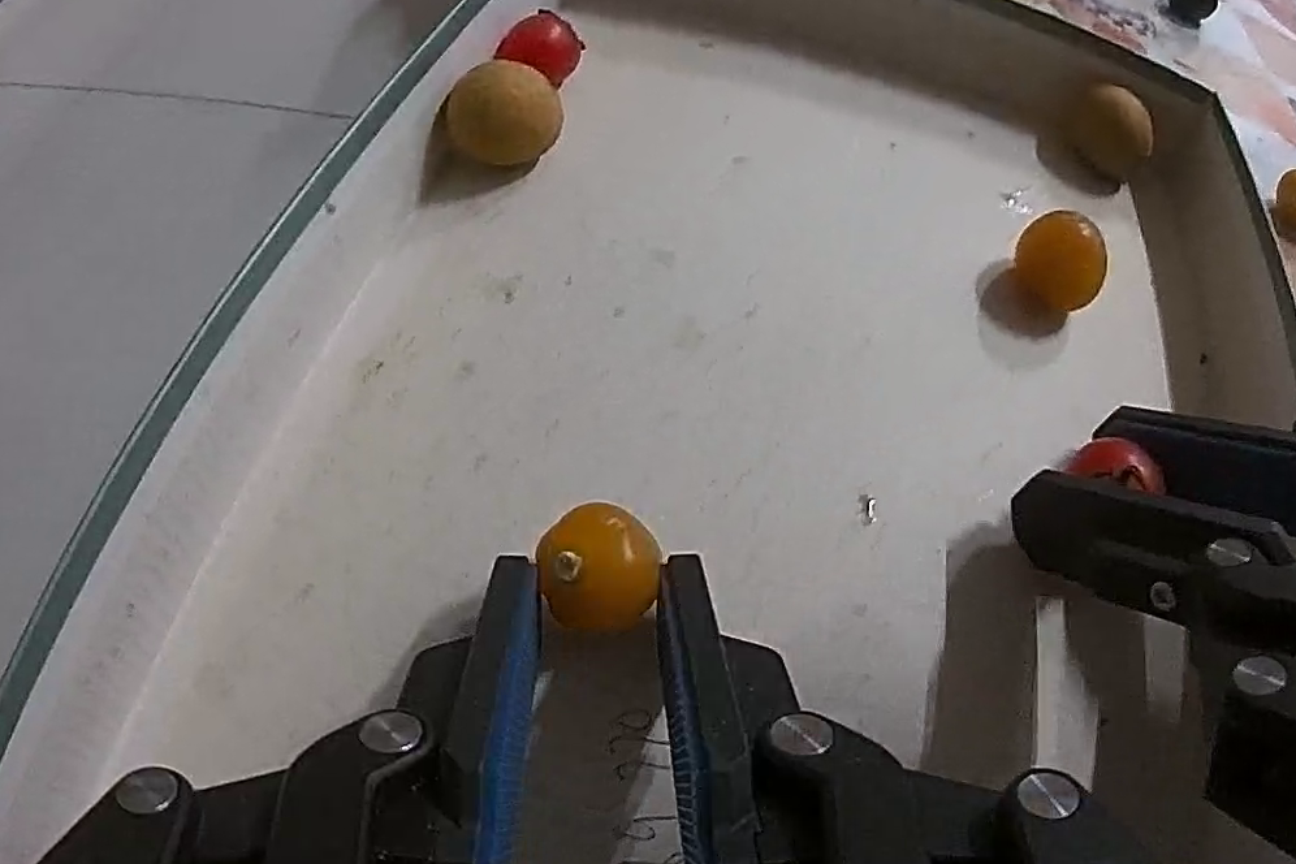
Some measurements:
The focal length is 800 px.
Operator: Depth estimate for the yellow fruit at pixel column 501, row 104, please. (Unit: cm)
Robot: around 17.2 cm
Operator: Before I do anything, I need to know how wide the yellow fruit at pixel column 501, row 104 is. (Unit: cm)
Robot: around 2.7 cm
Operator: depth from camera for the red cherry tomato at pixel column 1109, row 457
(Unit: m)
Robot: around 0.126 m
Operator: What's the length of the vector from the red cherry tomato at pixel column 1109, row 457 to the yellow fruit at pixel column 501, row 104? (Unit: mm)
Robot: around 146 mm
